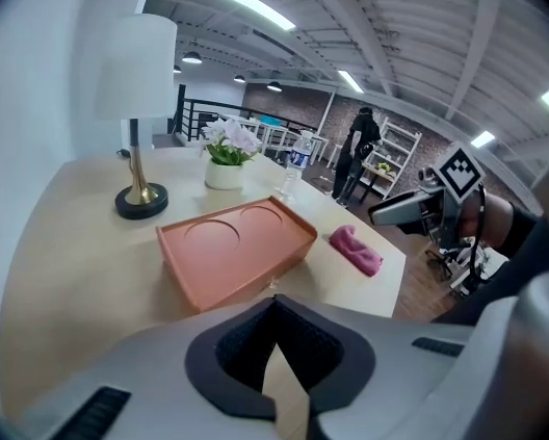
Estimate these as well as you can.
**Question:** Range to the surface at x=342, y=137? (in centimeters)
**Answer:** Approximately 456.6cm.

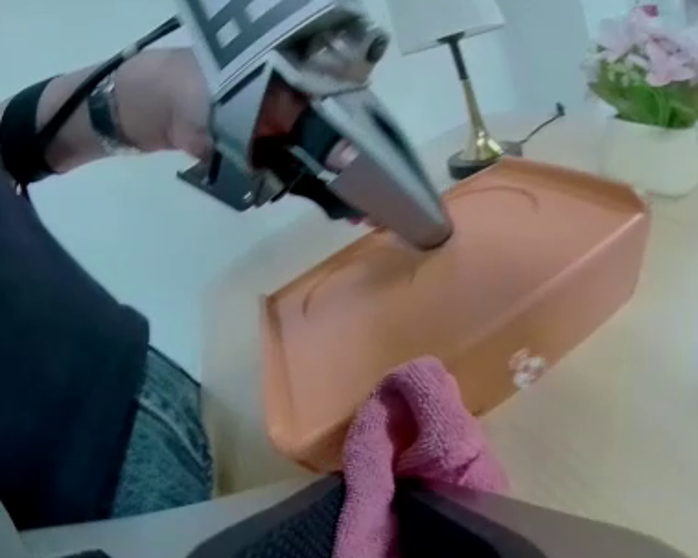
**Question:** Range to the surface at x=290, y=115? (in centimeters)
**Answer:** Approximately 14.3cm.

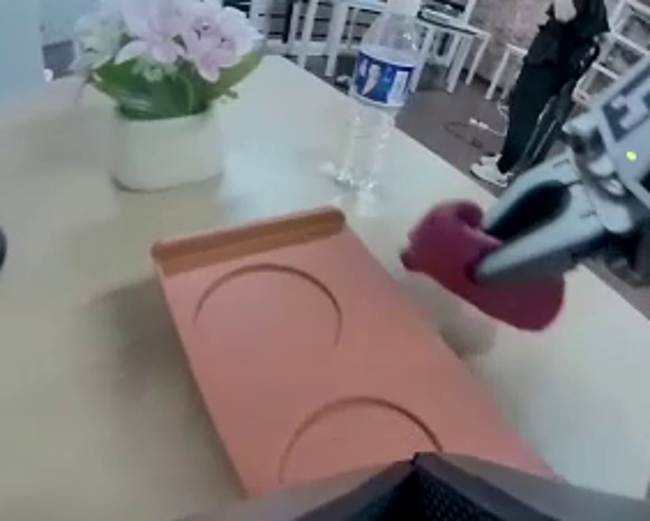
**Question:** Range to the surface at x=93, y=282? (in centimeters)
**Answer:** Approximately 28.3cm.

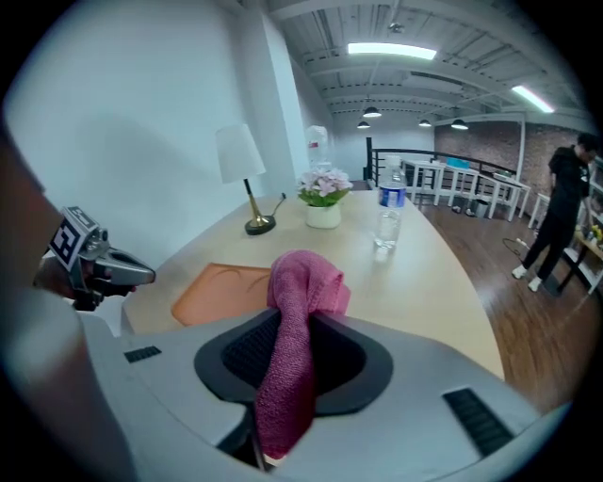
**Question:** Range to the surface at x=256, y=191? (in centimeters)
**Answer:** Approximately 107.4cm.

